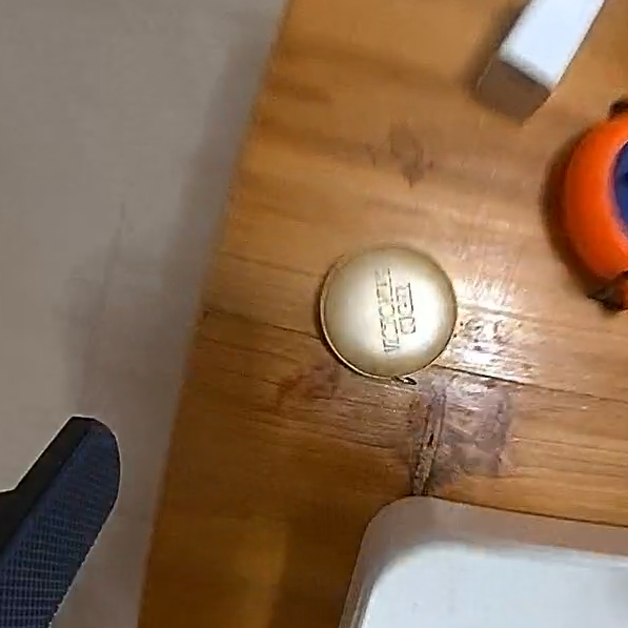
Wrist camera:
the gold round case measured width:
63 mm.
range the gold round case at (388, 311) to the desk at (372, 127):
91 mm.
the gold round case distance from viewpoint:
283 mm.
